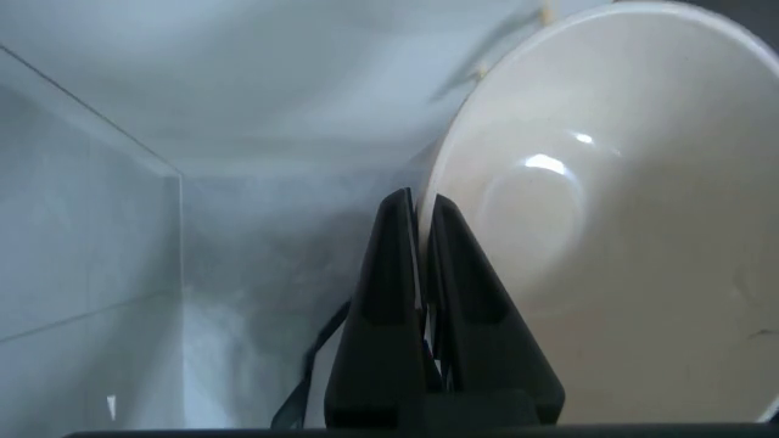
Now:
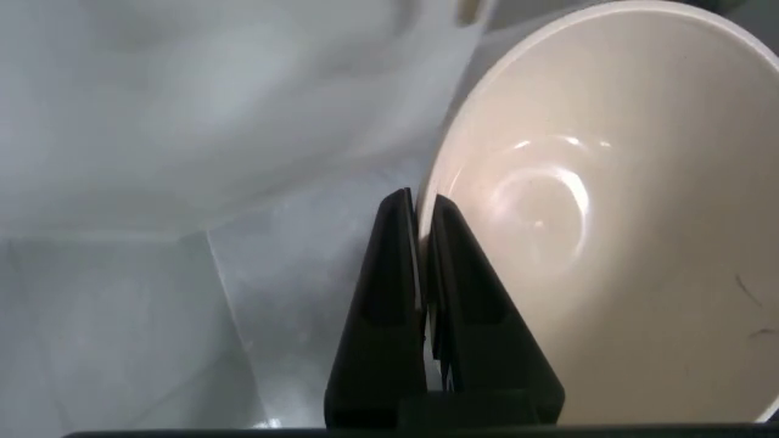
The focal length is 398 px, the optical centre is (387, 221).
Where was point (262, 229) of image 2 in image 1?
[233, 188]
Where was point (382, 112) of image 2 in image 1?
[401, 132]
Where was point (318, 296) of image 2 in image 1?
[265, 260]
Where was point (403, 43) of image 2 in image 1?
[449, 100]
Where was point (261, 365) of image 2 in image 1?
[192, 308]
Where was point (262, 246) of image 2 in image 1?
[229, 203]
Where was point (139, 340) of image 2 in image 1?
[125, 247]
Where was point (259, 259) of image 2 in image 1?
[223, 214]
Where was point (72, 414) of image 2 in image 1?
[82, 286]
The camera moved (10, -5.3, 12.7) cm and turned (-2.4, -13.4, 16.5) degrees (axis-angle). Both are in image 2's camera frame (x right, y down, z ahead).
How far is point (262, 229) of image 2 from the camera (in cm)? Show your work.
Same point in image 1: (233, 188)
Lens distortion: small
Without the rotation = (233, 188) rotated by (2.4, 13.4, -16.5) degrees = (326, 204)
Disparity in x = 326 - 262 = 64 px
Pixels from centre = 326 - 387 = -61 px
Depth = (focal length × move right - pixels from centre × move ahead) / disparity = (398 × 10 - (-61) × 12.7) / 64 = (3980 - (-774.7)) / 64 = 4754.7 / 64 = 74.3 cm
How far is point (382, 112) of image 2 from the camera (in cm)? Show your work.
Same point in image 1: (401, 132)
Lens distortion: small
Without the rotation = (401, 132) rotated by (2.4, 13.4, -16.5) degrees = (466, 98)
Disparity in x = 466 - 382 = 84 px
Pixels from centre = 466 - 387 = 79 px
Depth = (focal length × move right - pixels from centre × move ahead) / disparity = (398 × 10 - 79 × 12.7) / 84 = (3980 - 1003.3) / 84 = 2976.7 / 84 = 35.4 cm
